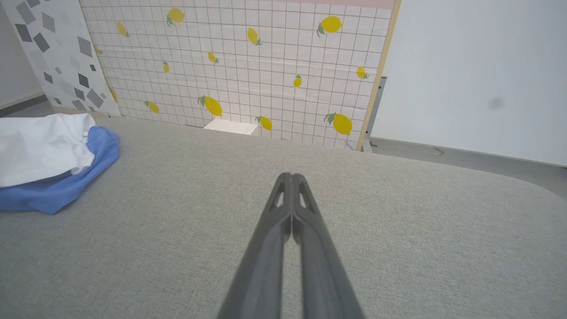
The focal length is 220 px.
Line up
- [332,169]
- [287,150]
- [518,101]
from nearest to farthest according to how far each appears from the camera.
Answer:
[332,169], [287,150], [518,101]

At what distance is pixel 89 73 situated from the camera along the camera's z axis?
42.00 inches

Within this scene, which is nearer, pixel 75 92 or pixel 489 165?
pixel 489 165

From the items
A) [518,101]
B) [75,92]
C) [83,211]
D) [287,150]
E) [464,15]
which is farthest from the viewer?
[75,92]

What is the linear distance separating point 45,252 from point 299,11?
0.85 m

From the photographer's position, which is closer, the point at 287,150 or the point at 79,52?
the point at 287,150

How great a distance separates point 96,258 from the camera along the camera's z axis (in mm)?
224

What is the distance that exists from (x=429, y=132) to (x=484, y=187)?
0.78m

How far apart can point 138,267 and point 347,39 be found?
2.734 feet

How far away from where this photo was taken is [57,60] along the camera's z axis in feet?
3.52

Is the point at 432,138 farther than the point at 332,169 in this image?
Yes

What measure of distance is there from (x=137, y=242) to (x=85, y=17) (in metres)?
1.21

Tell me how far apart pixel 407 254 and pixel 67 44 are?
1558 mm

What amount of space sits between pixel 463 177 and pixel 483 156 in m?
0.92

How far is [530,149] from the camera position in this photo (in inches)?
38.17

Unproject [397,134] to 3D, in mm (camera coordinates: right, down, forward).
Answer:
(560, -119, 1077)

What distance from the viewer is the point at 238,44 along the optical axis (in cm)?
83.9

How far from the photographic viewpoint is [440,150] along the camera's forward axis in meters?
1.08

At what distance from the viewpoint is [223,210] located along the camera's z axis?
28.3 centimetres

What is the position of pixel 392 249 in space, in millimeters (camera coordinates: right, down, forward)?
(125, 104, 249)

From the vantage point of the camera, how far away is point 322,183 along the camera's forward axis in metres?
0.34

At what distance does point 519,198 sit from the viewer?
35.1 centimetres

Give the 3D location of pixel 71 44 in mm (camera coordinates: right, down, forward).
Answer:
(-1020, -550, 996)
